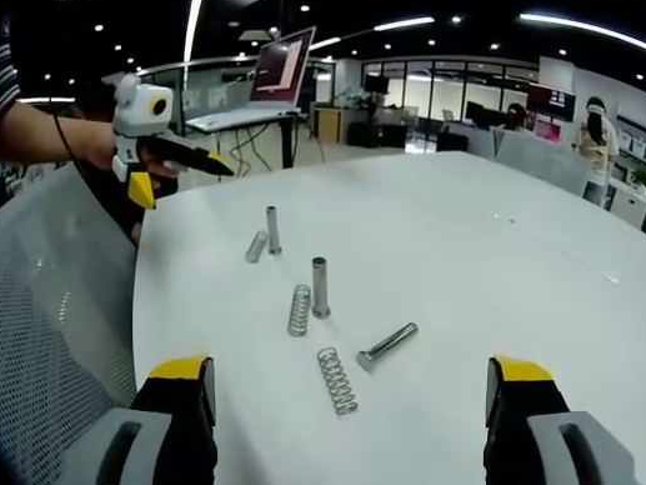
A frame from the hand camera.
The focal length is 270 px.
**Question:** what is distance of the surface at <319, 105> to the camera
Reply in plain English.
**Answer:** The surface at <319, 105> is at a depth of 490.8 cm.

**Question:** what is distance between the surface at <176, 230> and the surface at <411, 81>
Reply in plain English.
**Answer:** Measured in 3D, the distance from the surface at <176, 230> to the surface at <411, 81> is 606.1 cm.

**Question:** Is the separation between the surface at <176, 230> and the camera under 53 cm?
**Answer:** Yep

